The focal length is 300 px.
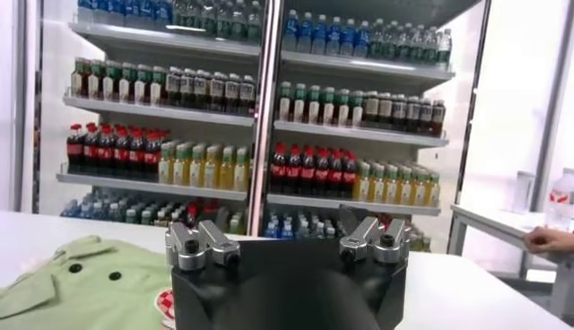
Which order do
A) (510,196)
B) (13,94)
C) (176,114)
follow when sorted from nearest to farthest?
(176,114) → (13,94) → (510,196)

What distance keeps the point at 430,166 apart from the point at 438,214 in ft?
0.99

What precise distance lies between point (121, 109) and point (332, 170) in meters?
1.05

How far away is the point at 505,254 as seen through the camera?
2.23 m

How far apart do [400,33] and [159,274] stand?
160.2 cm

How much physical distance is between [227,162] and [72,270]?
1.10 metres

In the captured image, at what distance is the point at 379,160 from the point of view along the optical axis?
179.0cm

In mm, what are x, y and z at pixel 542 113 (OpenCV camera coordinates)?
(1843, -403, 2156)

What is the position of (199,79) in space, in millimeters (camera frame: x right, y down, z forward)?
(-443, -435, 1448)

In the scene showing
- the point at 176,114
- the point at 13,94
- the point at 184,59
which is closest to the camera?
the point at 176,114

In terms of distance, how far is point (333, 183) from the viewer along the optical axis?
1492mm

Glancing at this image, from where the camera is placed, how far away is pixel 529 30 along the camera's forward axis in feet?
6.84

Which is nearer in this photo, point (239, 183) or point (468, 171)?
point (239, 183)

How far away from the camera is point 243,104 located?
1.49 metres

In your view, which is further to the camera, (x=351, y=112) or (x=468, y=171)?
(x=468, y=171)

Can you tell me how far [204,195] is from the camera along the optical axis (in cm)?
142.6

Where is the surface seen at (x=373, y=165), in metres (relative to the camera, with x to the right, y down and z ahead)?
(0.423, -0.016, 1.514)

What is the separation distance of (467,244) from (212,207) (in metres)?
1.89

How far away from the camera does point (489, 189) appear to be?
7.291ft

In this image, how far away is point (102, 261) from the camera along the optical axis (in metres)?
0.40

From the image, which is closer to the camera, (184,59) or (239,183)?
(239,183)

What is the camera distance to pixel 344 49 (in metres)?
1.52

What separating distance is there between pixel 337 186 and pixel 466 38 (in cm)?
97.3
